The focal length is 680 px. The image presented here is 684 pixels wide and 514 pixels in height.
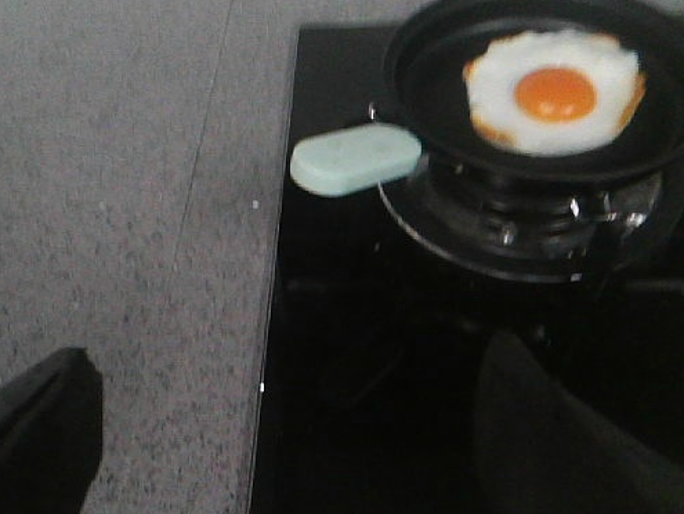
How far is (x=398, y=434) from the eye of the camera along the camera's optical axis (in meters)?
0.32

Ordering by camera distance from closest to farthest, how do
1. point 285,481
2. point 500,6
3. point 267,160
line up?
1. point 285,481
2. point 500,6
3. point 267,160

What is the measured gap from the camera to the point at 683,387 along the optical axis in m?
0.33

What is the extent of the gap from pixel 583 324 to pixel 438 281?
0.248ft

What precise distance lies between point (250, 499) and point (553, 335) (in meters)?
0.17

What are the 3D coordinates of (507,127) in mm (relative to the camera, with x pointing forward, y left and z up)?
(341, -82, 64)

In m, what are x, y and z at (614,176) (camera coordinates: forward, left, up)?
(0.298, -0.116, 0.035)

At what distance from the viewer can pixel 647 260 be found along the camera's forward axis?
37.7 centimetres

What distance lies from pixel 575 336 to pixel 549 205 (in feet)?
0.23

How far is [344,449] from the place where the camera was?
1.043 feet

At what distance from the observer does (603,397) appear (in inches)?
12.98

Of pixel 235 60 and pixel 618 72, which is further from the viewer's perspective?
pixel 235 60

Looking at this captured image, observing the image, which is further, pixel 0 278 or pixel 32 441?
pixel 0 278

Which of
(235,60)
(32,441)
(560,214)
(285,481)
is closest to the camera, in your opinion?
(32,441)

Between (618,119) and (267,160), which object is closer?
(618,119)

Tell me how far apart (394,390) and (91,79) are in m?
0.34

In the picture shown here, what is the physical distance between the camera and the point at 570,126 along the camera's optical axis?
34.1cm

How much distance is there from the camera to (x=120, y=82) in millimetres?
499

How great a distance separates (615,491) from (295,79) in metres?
0.44

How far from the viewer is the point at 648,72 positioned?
369 millimetres

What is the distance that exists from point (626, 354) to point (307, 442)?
16.2 centimetres

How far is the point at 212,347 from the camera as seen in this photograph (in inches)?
14.04

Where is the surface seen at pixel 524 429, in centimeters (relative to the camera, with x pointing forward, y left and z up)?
(10.2, -2.7, -2.5)
